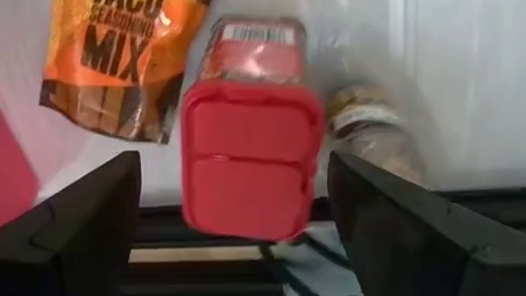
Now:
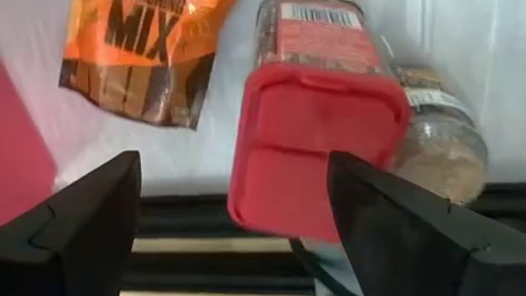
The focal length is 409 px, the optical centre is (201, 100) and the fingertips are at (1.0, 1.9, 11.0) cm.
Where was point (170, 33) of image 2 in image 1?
[141, 56]
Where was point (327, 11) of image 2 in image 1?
[266, 30]
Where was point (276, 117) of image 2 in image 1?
[208, 130]
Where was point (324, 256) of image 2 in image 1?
[291, 260]
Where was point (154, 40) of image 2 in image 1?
[126, 63]
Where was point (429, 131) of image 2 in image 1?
[372, 144]
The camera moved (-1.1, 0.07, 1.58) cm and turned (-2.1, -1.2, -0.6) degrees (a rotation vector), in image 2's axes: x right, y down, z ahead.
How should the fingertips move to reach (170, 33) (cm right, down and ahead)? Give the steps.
Match in image 1: (141, 56)
Lens distortion: small
With the camera's turn undone = (141, 56) rotated by (2.1, 1.2, 0.6) degrees = (150, 40)
Parallax in x = 150 - 170 = -20 px
Pixels from centre = 150 - 201 = -51 px
Depth = (focal length * move right - pixels from centre * move ahead) / parallax = (409 * (-1.1) - (-51) * 1.58) / (-20) = (-449.9 - (-80.58)) / (-20) = -369.32 / (-20) = 18.5 cm
Right of the camera = (x - centre x) * depth / focal length = (170 - 201) * 18.5 / 409 = -1.4 cm
Down from the camera = (y - centre y) * depth / focal length = (33 - 100) * 18.5 / 409 = -3.0 cm
Offset = (right, down, depth) - fingertips = (-1.4, -3.0, 18.5) - (1.0, 1.9, 11.0) = (-2.4, -4.9, 7.5) cm
Would the fingertips close on that exact spot? no
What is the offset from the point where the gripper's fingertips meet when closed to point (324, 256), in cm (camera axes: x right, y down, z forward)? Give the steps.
Match in image 1: (291, 260)
Lens distortion: small
With the camera's turn undone = (291, 260) rotated by (2.1, 1.2, 0.6) degrees = (297, 245)
Parallax in x = 297 - 324 = -27 px
Pixels from centre = 297 - 201 = 96 px
Depth = (focal length * move right - pixels from centre * move ahead) / parallax = (409 * (-1.1) - 96 * 1.58) / (-27) = (-449.9 - 151.68) / (-27) = -601.58 / (-27) = 22.3 cm
Right of the camera = (x - centre x) * depth / focal length = (324 - 201) * 22.3 / 409 = 6.7 cm
Down from the camera = (y - centre y) * depth / focal length = (256 - 100) * 22.3 / 409 = 8.5 cm
Offset = (right, down, depth) - fingertips = (6.7, 8.5, 22.3) - (1.0, 1.9, 11.0) = (5.7, 6.6, 11.3) cm
Would the fingertips close on that exact spot? no
